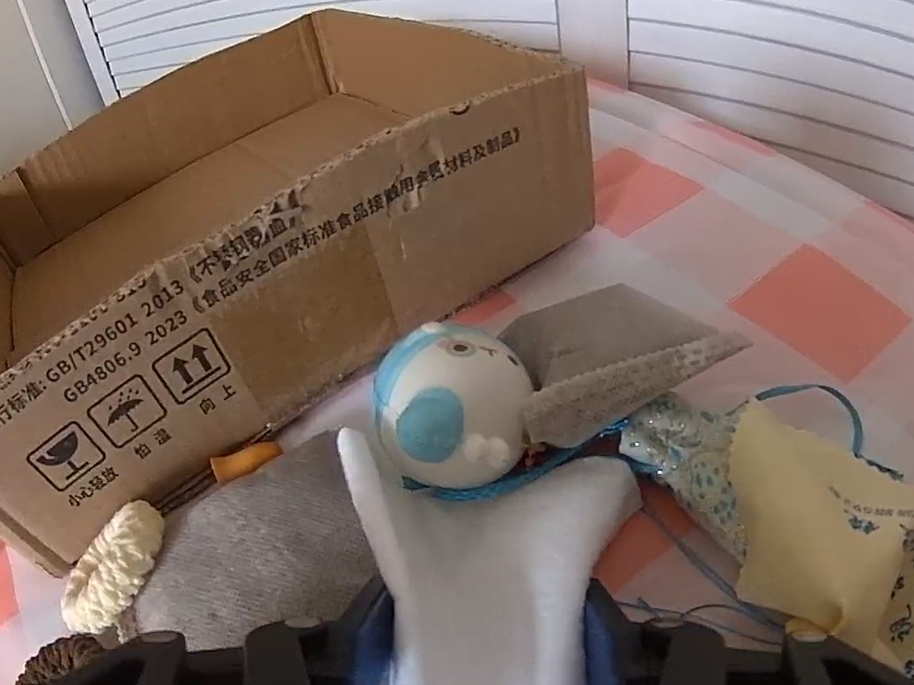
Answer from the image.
Query: After a quarter turn counterclockwise, is the cream scrunchie below or above the round blue-and-white plush toy?
A. below
B. above
Result: A.
Query: If this photo is mirrored horizontally, which side of the cream scrunchie will the round blue-and-white plush toy be on, right or left?
A. right
B. left
Result: B.
Query: Would the grey cloth at 604,352 have to move leftward in the picture to reach its centre?
A. yes
B. no
Result: A.
Query: In pixel coordinates where y counts downward from the top row, which of the cream scrunchie or the round blue-and-white plush toy has the smaller y value?
A. the cream scrunchie
B. the round blue-and-white plush toy
Result: B.
